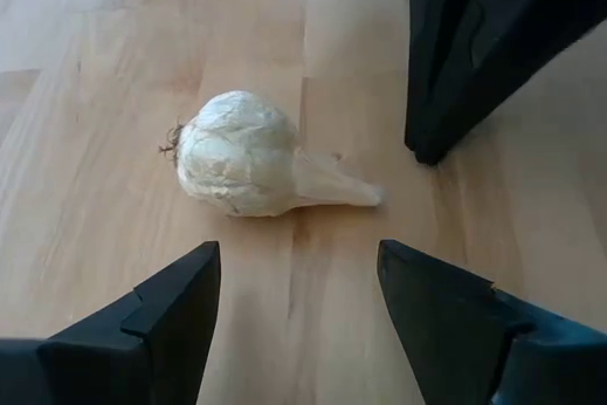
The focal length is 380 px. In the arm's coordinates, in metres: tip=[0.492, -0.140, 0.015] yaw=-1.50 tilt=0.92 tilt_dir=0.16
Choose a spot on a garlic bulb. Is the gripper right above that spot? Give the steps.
Garlic bulb: pixel (248, 170)
Spot straight below the gripper: (300, 282)
Gap right in the image ≈ -0.012 m
Gap up in the image ≈ 0.026 m
Image right, in the arm's axes = (cos(yaw), sin(yaw)) = (cos(-1.50), sin(-1.50)) = (0.071, -0.997)
Image up, in the arm's axes = (-sin(yaw), cos(yaw)) = (0.997, 0.071)
Move = gap right · image right + gap up · image up = -0.012 · (0.071, -0.997) + 0.026 · (0.997, 0.071) = (0.025, 0.014) m
Goal = tip + move = (0.492, -0.140) + (0.025, 0.014) = (0.517, -0.126) m
Length of the move = √(0.025² + 0.014²) = 0.029 m
Lined up (within 0.02 m)? 0.029 ≥ 0.02, so no
